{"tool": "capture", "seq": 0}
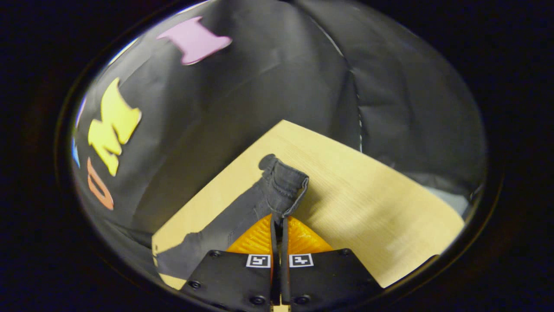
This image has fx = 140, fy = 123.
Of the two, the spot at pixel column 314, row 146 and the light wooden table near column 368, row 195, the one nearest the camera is the light wooden table near column 368, row 195.
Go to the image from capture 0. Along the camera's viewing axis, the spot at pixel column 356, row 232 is 123 millimeters out.
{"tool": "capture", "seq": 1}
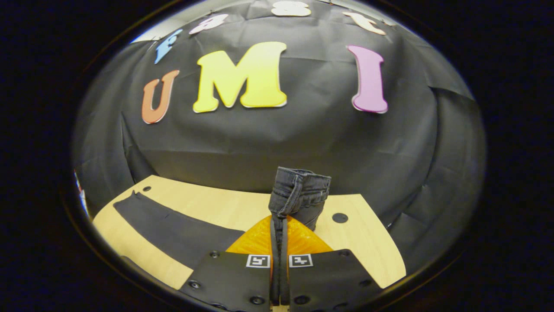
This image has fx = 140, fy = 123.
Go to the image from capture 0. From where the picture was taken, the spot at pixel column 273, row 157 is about 337 millimeters away.
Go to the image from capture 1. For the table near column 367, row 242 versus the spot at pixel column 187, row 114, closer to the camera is the table near column 367, row 242.
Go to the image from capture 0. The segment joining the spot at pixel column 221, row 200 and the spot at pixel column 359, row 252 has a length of 344 millimeters.
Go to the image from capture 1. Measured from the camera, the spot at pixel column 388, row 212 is 547 millimeters away.
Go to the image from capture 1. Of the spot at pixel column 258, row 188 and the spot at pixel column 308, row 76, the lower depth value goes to the spot at pixel column 308, row 76.
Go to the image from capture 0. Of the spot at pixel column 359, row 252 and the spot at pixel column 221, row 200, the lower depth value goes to the spot at pixel column 359, row 252.
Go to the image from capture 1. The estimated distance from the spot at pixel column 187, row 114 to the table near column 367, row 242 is 762 millimeters.
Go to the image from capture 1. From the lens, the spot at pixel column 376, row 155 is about 426 millimeters away.
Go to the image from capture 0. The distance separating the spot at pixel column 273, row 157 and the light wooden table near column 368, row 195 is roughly 236 millimeters.
